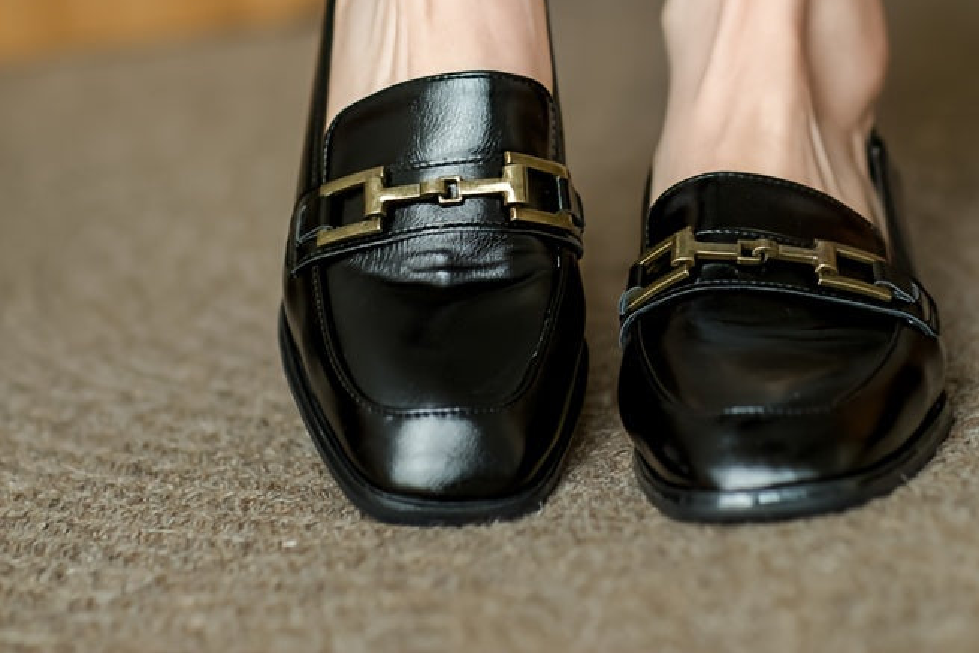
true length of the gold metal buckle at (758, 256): 0.075m.
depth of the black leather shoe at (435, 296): 0.684m.
